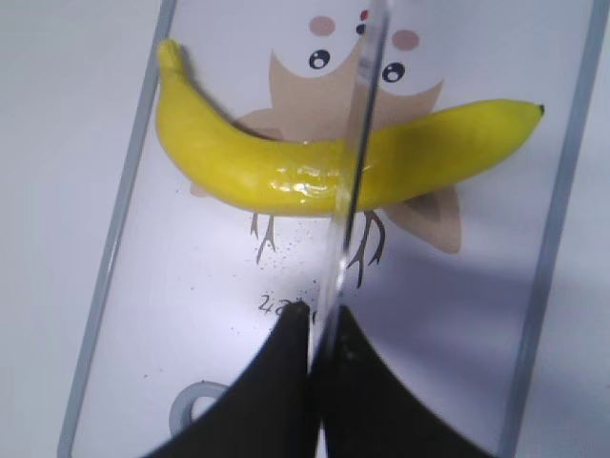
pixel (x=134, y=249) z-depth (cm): 24.7
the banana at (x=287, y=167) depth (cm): 20.5
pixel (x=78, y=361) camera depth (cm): 25.0
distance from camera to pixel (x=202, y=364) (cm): 24.1
